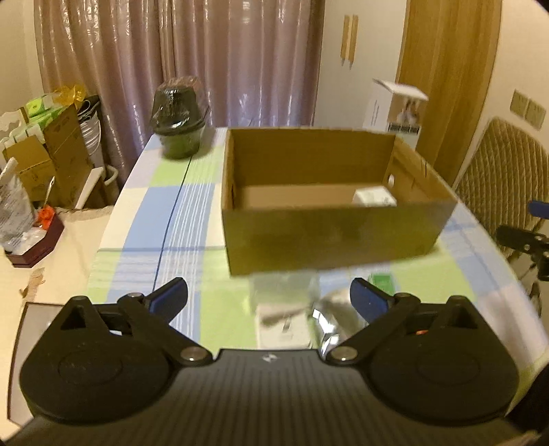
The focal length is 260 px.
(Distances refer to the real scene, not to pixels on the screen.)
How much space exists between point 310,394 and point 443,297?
403 mm

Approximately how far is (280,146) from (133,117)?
1335 mm

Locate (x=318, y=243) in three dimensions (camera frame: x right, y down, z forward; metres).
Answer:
(0.057, 0.017, 0.333)

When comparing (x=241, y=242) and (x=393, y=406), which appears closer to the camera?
(x=393, y=406)

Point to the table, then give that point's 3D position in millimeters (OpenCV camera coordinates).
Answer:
(144, 219), at (-245, -20, 441)

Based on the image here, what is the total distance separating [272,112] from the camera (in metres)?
1.473

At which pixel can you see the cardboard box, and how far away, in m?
(329, 241), 0.332 m

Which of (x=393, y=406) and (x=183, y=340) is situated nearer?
(x=393, y=406)

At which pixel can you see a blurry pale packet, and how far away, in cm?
(284, 309), 31.2 cm

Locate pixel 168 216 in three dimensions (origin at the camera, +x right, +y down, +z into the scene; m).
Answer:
(-0.196, -0.025, 0.447)

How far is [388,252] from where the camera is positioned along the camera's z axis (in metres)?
0.376

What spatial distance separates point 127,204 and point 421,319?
1.767 ft

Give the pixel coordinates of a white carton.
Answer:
(374,198)

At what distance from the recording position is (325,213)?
295 millimetres

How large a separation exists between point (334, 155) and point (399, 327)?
17.91 inches

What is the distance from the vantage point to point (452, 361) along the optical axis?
50 millimetres

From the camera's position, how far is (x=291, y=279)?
306 millimetres

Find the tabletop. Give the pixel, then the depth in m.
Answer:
(191, 206), 0.465 m

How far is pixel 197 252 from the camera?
1.282ft

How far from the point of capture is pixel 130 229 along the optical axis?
0.424 meters

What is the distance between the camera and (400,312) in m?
0.082

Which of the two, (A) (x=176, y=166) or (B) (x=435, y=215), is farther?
(A) (x=176, y=166)
